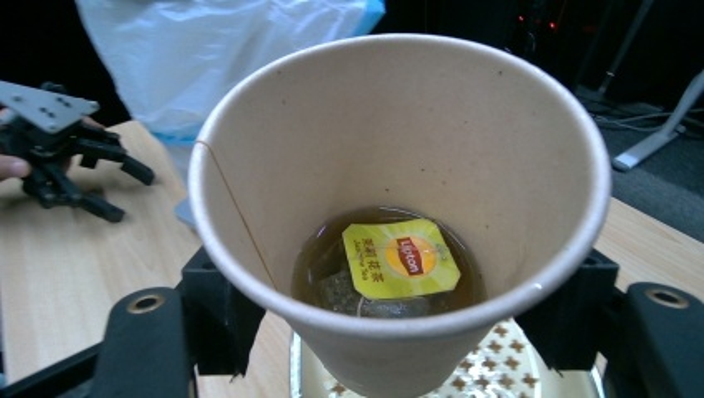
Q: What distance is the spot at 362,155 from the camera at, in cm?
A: 11.3 cm
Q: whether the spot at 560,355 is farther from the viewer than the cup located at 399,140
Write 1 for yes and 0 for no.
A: 0
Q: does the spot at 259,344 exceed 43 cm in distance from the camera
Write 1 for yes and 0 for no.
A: 0
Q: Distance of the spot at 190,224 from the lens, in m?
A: 0.373 m
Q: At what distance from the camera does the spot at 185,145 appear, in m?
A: 0.316 m
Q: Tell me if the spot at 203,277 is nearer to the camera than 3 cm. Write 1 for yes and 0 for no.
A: 0
